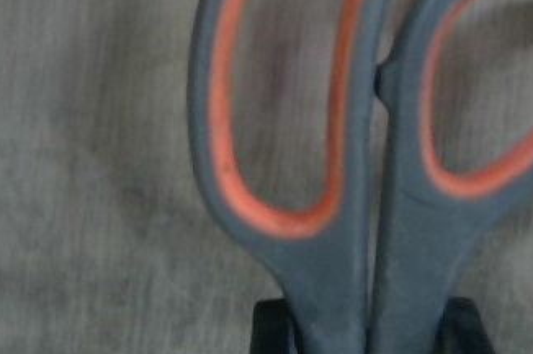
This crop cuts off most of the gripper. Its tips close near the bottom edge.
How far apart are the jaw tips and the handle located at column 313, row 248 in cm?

3.7 cm

